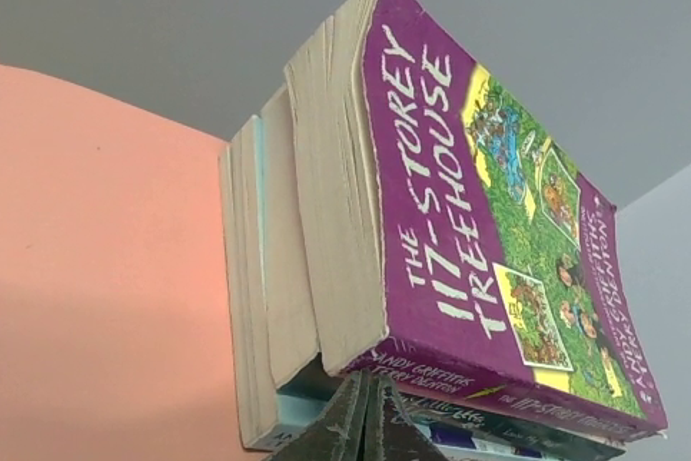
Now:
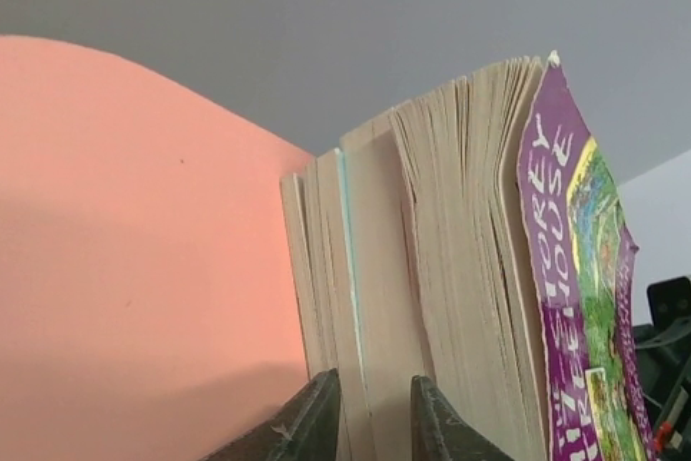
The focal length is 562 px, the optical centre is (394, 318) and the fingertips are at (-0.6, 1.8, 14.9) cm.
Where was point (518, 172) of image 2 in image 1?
[363, 66]
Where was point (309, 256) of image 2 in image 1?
[233, 204]
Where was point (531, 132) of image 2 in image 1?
[379, 39]
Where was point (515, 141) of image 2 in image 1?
[362, 43]
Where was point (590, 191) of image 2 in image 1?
[502, 122]
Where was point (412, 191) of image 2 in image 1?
[295, 114]
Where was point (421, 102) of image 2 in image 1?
[303, 47]
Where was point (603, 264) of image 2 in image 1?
[549, 203]
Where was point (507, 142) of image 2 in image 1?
[357, 47]
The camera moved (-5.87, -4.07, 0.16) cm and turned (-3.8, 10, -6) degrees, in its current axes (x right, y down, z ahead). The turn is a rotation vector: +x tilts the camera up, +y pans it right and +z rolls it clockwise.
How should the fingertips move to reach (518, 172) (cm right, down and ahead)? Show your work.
In image 1: (363, 66)
Lens distortion: small
With the camera's turn undone = (363, 66) rotated by (3.8, -10, 6) degrees = (290, 6)
Disparity in x = 290 - 518 = -228 px
Pixels from centre = 290 - 394 = -104 px
Depth = (focal length * move right - pixels from centre * move ahead) / disparity = (562 * (-5.87) - (-104) * 0.16) / (-228) = (-3298.94 - (-16.64)) / (-228) = -3282.3 / (-228) = 14.4 cm
Right of the camera = (x - centre x) * depth / focal length = (518 - 394) * 14.4 / 562 = 3.2 cm
Down from the camera = (y - centre y) * depth / focal length = (172 - 318) * 14.4 / 562 = -3.7 cm
From the fingertips = (right, down, depth) - fingertips = (3.2, -3.7, 14.4) - (-0.6, 1.8, 14.9) = (3.8, -5.5, -0.5) cm
Between the fingers? no
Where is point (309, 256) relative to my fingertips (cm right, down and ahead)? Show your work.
In image 1: (233, 204)
Lens distortion: small
With the camera's turn undone = (233, 204) rotated by (3.8, -10, 6) degrees = (133, 132)
Disparity in x = 133 - 309 = -176 px
Pixels from centre = 133 - 394 = -261 px
Depth = (focal length * move right - pixels from centre * move ahead) / disparity = (562 * (-5.87) - (-261) * 0.16) / (-176) = (-3298.94 - (-41.76)) / (-176) = -3257.18 / (-176) = 18.5 cm
Right of the camera = (x - centre x) * depth / focal length = (309 - 394) * 18.5 / 562 = -2.8 cm
Down from the camera = (y - centre y) * depth / focal length = (256 - 318) * 18.5 / 562 = -2.0 cm
From the fingertips = (right, down, depth) - fingertips = (-2.8, -2.0, 18.5) - (-0.6, 1.8, 14.9) = (-2.2, -3.8, 3.6) cm
Between the fingers? no
